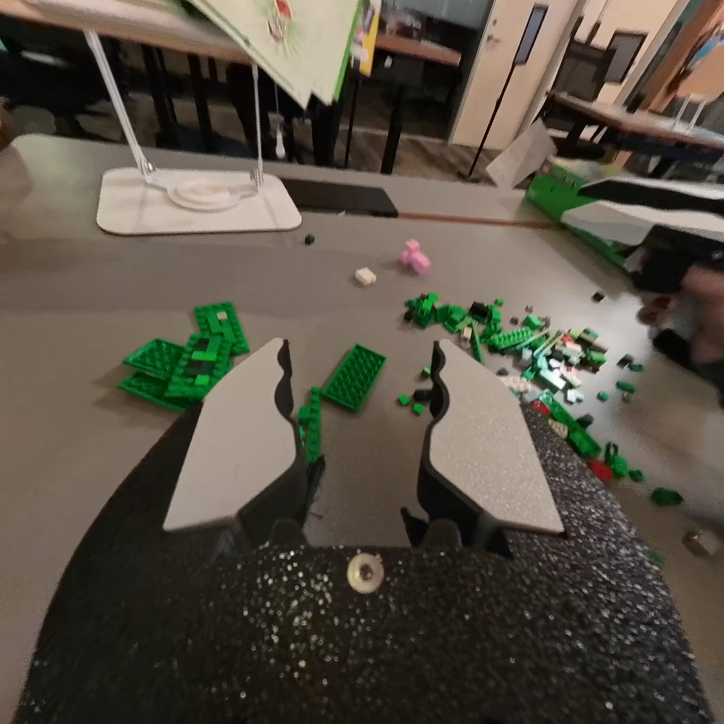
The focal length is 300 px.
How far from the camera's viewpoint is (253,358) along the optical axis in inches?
4.33

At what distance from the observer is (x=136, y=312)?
0.264 meters

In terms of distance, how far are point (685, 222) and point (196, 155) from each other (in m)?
0.604

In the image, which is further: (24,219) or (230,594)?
(24,219)

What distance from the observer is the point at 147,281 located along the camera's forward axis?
29.1 cm

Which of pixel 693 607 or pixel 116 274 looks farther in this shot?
pixel 116 274

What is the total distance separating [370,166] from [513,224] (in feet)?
8.556

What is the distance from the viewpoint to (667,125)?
2043 millimetres

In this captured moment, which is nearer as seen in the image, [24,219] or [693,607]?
[693,607]

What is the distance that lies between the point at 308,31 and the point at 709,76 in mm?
2849

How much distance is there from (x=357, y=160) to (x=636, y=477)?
10.201 ft

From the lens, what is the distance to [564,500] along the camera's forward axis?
65 millimetres

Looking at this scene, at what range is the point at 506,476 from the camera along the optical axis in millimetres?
70

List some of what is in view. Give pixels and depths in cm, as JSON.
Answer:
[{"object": "table", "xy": [78, 282], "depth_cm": 27.4}]

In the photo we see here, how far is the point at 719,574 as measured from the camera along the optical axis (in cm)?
21.0

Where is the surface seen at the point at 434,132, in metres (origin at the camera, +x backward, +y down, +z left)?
(-3.604, -2.722, -0.857)

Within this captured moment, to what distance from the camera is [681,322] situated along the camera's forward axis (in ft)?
0.758

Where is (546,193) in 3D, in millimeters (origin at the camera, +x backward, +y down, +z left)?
(-606, -336, -368)
